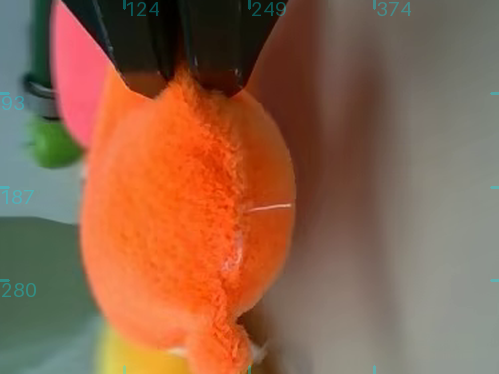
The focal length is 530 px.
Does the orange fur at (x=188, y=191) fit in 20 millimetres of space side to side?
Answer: no
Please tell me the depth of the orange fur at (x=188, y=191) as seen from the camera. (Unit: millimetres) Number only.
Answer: 87
